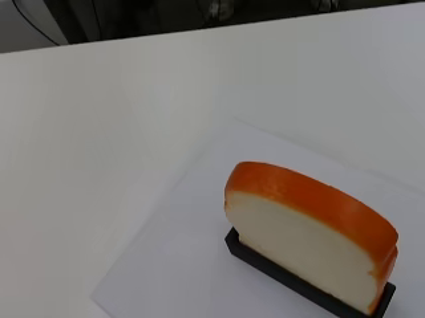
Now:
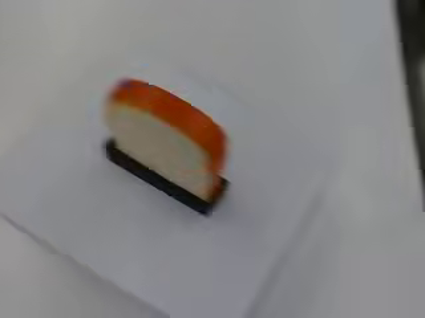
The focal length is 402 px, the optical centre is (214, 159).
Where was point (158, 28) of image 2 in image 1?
[273, 102]
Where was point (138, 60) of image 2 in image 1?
[254, 139]
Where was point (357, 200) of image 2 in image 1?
out of view
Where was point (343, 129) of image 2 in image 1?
out of view
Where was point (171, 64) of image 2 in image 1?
[292, 139]
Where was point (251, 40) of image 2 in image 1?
[387, 101]
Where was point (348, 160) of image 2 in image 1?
out of view
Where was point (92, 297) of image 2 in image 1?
out of view
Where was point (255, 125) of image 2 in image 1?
[410, 204]
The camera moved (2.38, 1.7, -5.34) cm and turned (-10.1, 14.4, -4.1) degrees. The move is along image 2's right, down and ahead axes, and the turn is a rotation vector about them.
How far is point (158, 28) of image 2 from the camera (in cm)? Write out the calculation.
Same point in image 1: (273, 102)
Lens distortion: small
With the camera's turn undone = (273, 102) rotated by (10.1, -14.4, 4.1) degrees = (178, 28)
Disparity in x = 178 - 158 = 20 px
Pixels from centre = 178 - 214 = -36 px
Depth = (focal length · move right - pixels from centre · move ahead) / disparity = (402 · 2.38 - (-36) · (-5.34)) / 20 = (956.76 - 192.24) / 20 = 764.52 / 20 = 38.2 cm
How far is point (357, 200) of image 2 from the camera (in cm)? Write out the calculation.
Same point in image 1: out of view, so can't triangulate
Depth ≈ 36.7 cm
